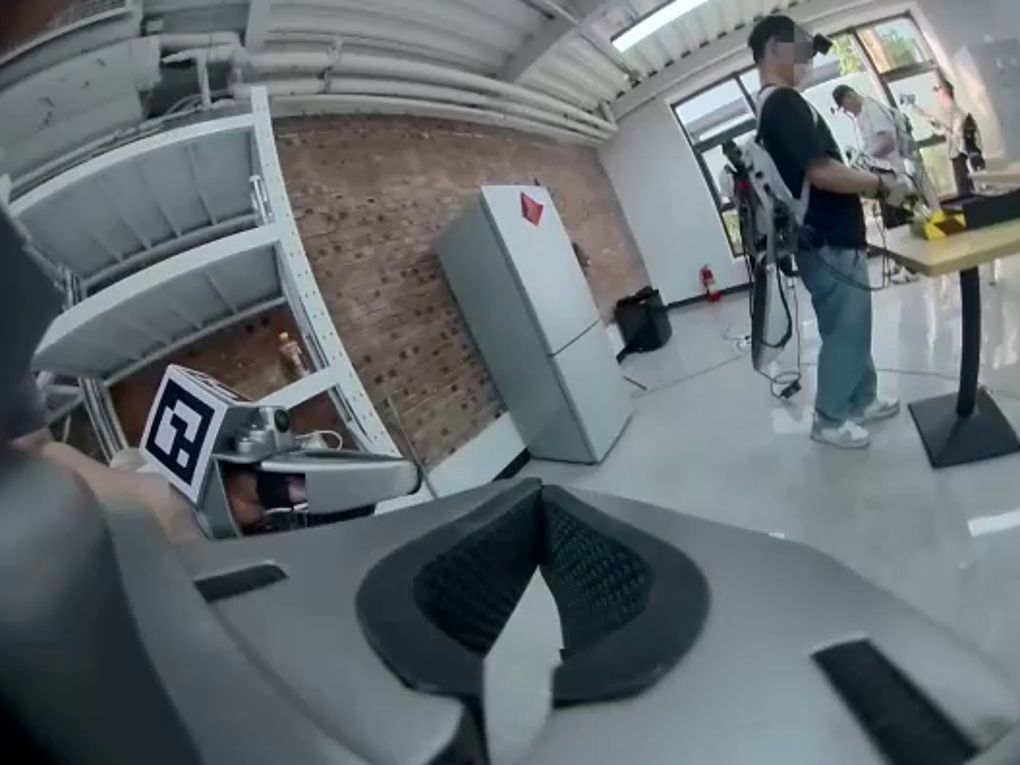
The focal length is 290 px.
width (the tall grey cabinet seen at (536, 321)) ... 70 centimetres
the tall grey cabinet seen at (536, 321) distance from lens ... 132 centimetres
